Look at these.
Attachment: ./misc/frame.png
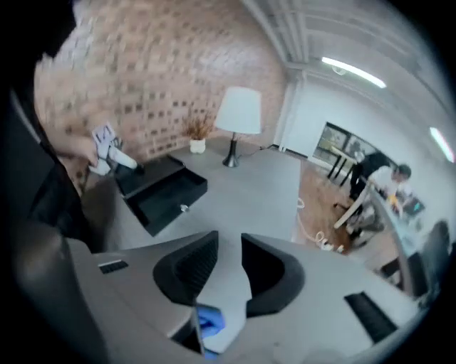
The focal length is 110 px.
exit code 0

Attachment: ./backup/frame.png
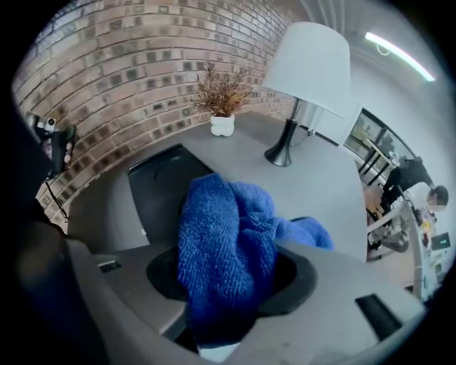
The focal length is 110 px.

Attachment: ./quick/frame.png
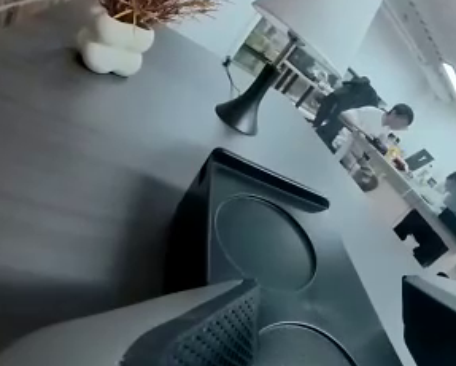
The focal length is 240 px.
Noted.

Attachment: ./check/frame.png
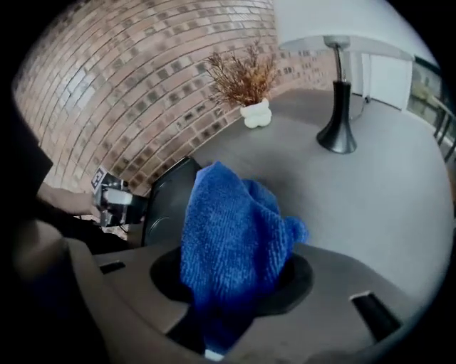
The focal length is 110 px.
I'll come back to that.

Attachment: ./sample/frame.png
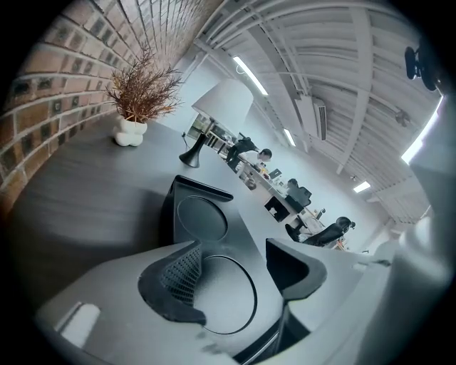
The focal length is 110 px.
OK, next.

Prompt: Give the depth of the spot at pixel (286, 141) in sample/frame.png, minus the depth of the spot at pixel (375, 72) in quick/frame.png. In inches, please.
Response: 35.9 in

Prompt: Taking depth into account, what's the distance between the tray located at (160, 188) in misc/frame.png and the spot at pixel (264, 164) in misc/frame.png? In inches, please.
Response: 22.2 in

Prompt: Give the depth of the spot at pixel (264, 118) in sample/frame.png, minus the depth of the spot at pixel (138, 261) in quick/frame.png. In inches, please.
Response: 132.6 in

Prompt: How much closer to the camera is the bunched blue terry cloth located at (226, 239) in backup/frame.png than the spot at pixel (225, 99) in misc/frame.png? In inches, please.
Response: 12.5 in

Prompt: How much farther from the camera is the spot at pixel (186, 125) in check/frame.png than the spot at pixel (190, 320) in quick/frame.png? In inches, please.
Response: 16.0 in

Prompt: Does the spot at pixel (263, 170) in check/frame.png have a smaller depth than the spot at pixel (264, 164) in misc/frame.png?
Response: yep

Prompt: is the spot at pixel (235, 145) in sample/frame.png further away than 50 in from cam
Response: yep

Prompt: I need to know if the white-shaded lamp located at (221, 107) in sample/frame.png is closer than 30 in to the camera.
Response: yep

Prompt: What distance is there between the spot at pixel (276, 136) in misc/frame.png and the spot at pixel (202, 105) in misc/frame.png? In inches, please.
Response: 120.7 in

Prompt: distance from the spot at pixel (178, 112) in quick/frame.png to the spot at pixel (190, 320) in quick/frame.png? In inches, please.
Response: 14.0 in

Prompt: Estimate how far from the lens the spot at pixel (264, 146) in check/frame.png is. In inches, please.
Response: 10.8 in

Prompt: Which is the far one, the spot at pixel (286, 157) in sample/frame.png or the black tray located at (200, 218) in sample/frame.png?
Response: the spot at pixel (286, 157) in sample/frame.png

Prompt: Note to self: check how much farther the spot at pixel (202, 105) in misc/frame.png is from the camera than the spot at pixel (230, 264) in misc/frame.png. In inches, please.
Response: 24.0 in

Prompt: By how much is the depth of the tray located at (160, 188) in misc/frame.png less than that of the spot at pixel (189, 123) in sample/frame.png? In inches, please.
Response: 103.2 in

